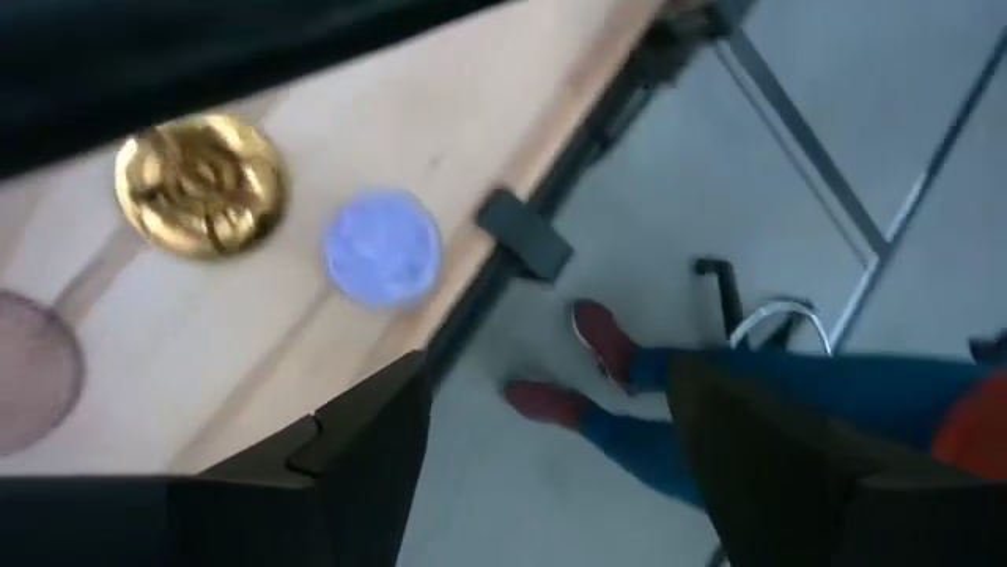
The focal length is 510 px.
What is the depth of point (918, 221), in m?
1.663
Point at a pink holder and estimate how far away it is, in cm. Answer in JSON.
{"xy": [32, 375], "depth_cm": 20.2}
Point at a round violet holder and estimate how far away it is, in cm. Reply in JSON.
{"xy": [383, 249], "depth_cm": 22.1}
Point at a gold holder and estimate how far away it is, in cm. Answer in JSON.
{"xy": [200, 183], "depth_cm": 21.1}
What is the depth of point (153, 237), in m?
0.213
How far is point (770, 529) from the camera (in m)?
0.073
